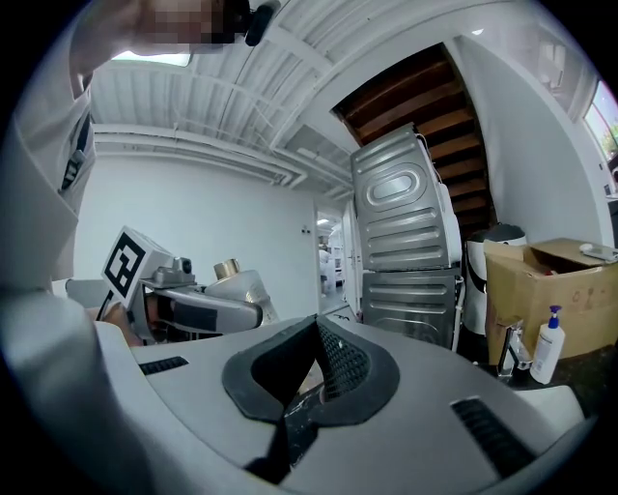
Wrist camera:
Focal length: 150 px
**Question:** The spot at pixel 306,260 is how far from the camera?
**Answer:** 2.35 metres

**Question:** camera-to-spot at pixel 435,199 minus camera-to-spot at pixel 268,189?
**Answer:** -1.51 metres

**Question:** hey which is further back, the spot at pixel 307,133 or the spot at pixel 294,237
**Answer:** The spot at pixel 294,237

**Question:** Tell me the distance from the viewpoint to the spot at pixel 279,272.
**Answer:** 2.01 metres

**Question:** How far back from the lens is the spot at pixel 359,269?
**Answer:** 2.84 metres

